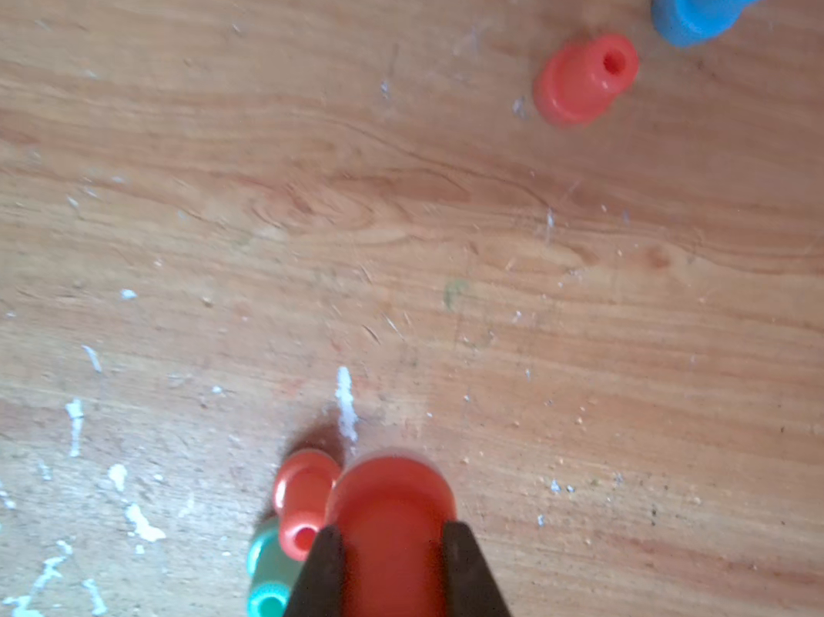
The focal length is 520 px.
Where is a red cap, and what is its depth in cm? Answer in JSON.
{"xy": [587, 74], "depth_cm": 16.4}
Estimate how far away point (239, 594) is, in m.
0.207
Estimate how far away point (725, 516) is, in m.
0.219
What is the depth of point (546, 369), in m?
0.209
